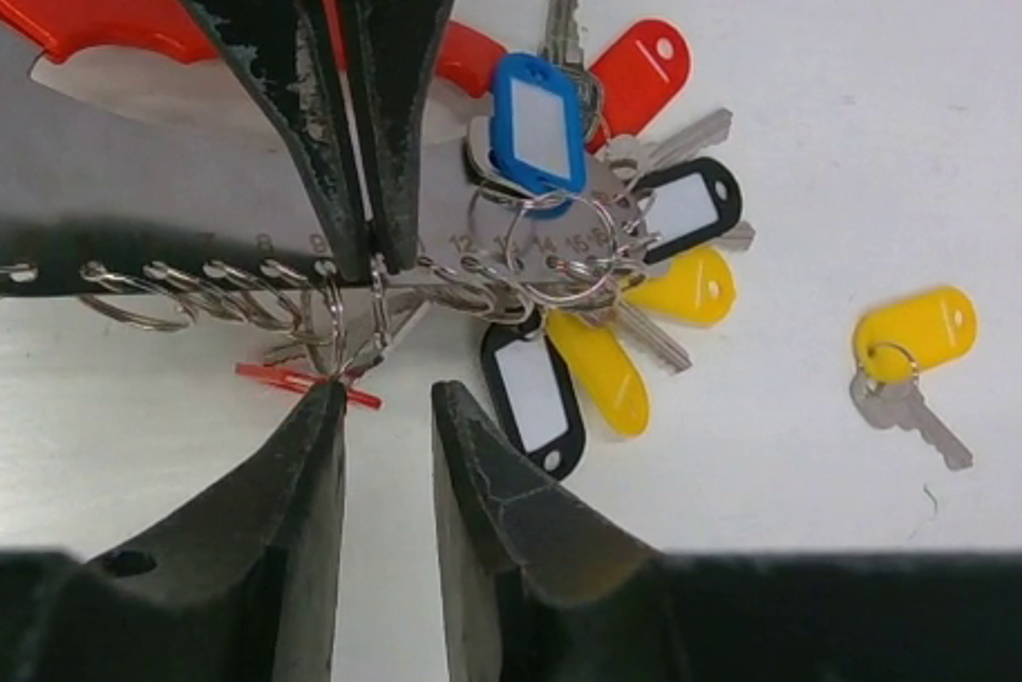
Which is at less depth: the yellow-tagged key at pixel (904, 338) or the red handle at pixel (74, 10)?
the red handle
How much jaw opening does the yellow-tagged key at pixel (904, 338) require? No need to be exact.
2 cm
